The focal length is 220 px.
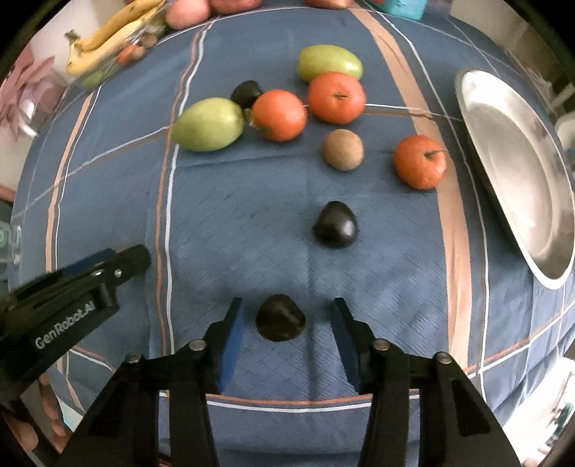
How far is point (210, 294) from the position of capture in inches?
5.52

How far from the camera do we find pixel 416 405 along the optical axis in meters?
0.114

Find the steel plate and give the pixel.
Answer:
(518,172)

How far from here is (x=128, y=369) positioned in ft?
0.193

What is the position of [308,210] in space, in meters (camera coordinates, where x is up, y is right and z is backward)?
(0.023, 0.014, -0.140)

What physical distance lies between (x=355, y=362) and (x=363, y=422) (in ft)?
0.340

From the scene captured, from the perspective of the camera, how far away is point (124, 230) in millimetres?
152

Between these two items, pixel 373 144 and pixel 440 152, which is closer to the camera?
pixel 440 152

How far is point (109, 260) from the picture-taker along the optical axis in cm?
10.0

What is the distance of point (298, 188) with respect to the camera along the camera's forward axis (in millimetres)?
142

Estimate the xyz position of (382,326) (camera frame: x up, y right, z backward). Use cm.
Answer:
(-5.2, 6.2, -12.8)

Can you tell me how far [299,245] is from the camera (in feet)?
0.454

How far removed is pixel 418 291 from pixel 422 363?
7.1cm

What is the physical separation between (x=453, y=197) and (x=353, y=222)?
9.4cm

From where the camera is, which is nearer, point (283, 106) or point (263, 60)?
point (283, 106)

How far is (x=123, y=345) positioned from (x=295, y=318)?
158mm

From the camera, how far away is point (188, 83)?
162mm

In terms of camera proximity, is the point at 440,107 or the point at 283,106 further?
the point at 440,107
